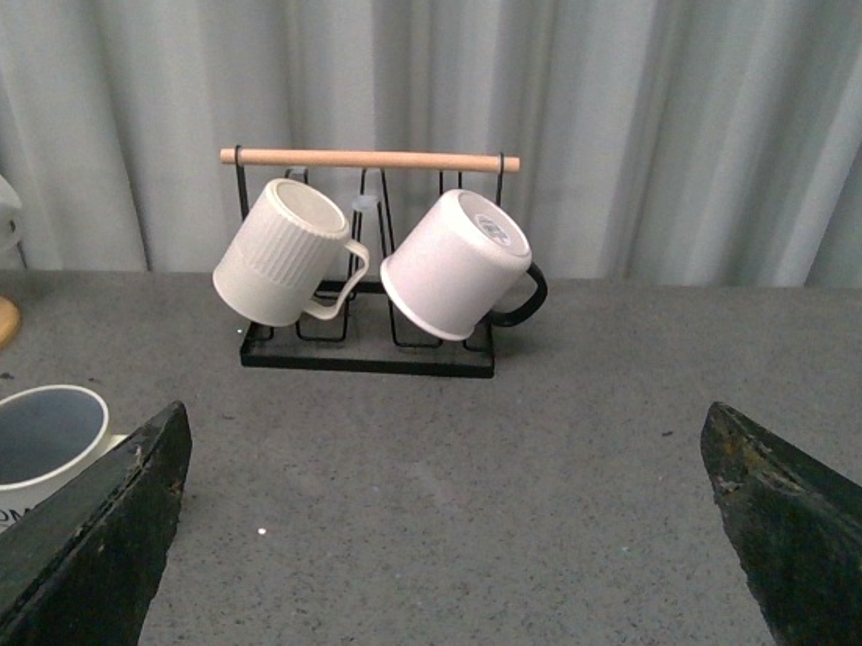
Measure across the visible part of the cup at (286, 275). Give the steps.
True span ≈ 11.4 cm
Endpoints: (258, 321), (332, 201)
Span in the image = √((332 - 258)² + (321 - 201)²) = 141 px
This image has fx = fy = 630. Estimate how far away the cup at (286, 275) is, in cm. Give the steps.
Depth = focal length × true span / span in the image = 630 × 11.4 / 141 = 50.9 cm
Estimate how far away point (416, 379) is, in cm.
54.2
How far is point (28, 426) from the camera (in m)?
0.38
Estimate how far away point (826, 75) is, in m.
0.59
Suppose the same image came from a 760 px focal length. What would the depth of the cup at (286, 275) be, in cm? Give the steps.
Depth = focal length × true span / span in the image = 760 × 11.4 / 141 = 61.4 cm
